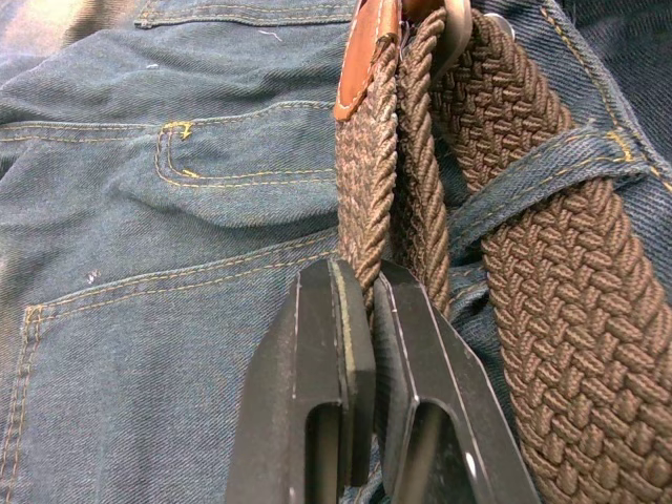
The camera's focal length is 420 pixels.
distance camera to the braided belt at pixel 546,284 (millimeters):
93
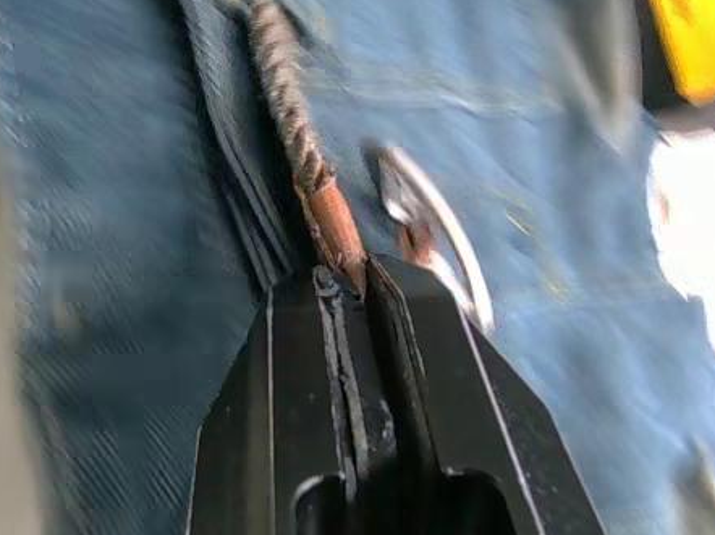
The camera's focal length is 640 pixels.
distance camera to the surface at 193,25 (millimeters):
113
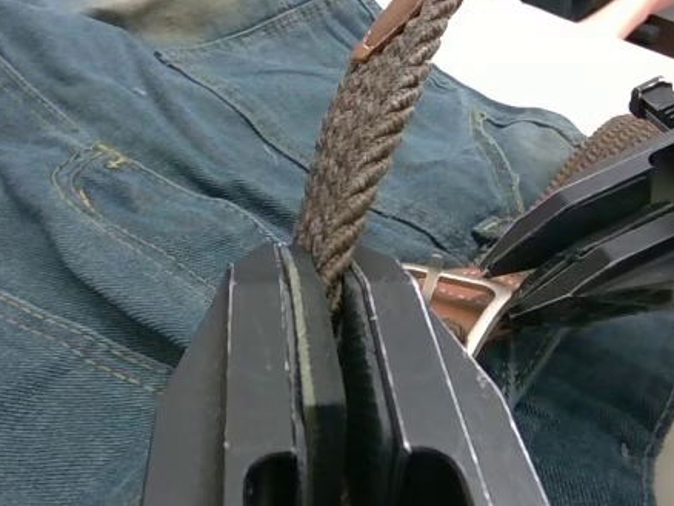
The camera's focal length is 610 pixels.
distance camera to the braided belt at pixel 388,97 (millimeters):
88
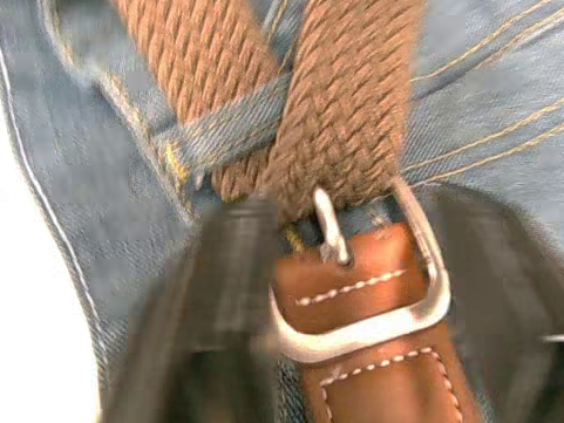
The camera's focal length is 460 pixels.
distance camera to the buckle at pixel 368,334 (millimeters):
94
